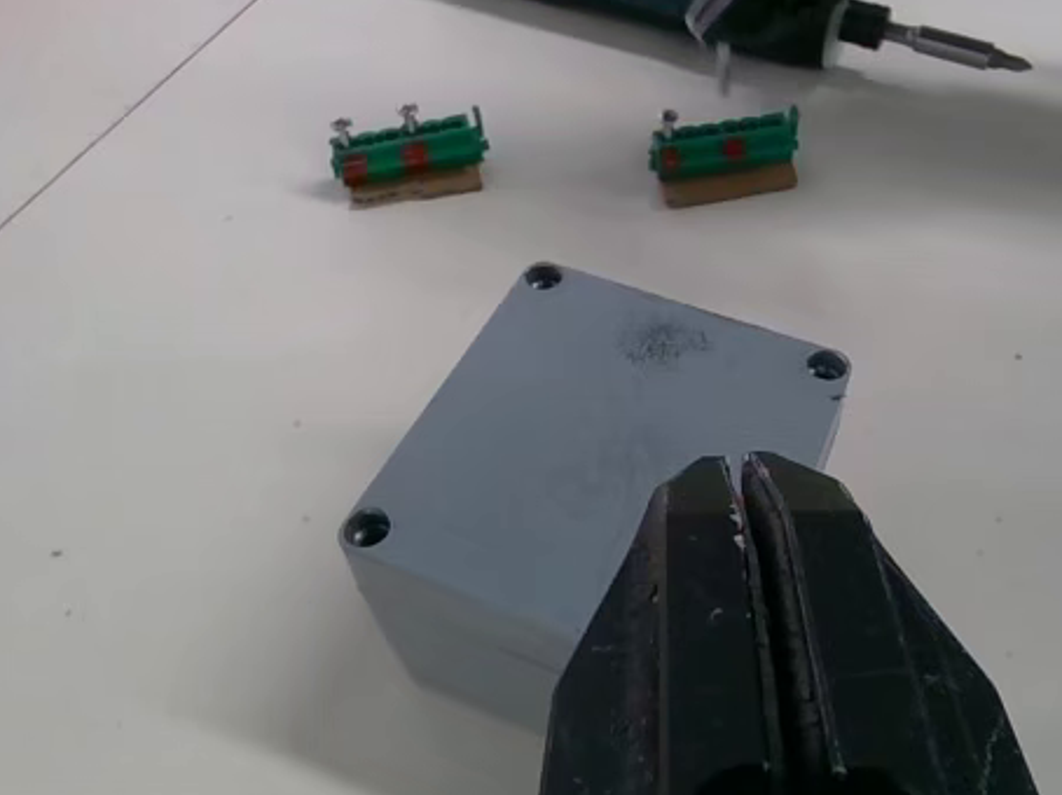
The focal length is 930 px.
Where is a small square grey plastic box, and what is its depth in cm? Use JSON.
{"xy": [490, 534], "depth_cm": 15.8}
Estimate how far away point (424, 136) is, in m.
0.290
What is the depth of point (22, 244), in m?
0.284
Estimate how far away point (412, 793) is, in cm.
18.4
